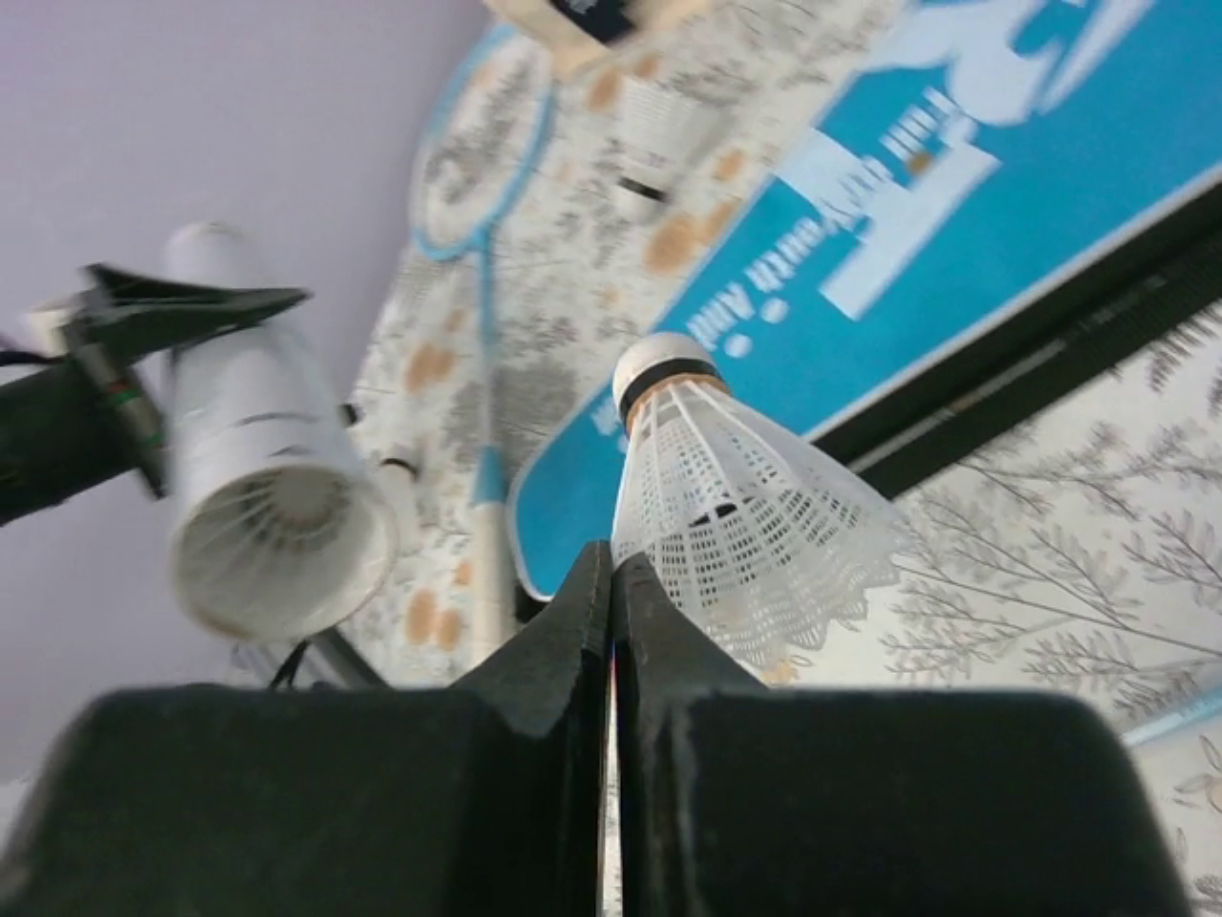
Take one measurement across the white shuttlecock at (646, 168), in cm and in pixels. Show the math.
True size ~ 7.6 cm
Opposite edges: (628, 216), (677, 92)
Size in the image = sqrt((677 - 628)**2 + (216 - 92)**2) = 133 px
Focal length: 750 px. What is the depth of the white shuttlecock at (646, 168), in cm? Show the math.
Depth = focal length * true size / size in the image = 750 * 7.6 / 133 = 42.9 cm
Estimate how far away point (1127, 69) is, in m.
0.27
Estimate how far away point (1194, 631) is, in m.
0.22
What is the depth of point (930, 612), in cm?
27.8
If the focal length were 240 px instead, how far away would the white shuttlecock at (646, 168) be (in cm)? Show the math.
Depth = focal length * true size / size in the image = 240 * 7.6 / 133 = 13.7 cm
